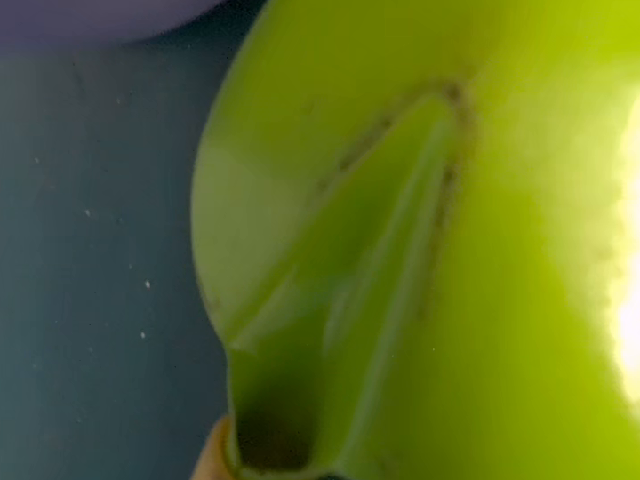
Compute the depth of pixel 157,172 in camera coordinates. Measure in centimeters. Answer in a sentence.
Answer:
I'd estimate 11.5 cm.
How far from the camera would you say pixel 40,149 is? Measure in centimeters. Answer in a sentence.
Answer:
I'd estimate 13.2 cm.
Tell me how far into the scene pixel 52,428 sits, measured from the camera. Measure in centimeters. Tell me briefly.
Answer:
15.3 cm or so.
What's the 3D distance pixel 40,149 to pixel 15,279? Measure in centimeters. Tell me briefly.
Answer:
Best guess: 3.7 cm.
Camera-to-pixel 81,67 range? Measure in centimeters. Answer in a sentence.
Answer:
The camera is 11.9 cm from pixel 81,67.
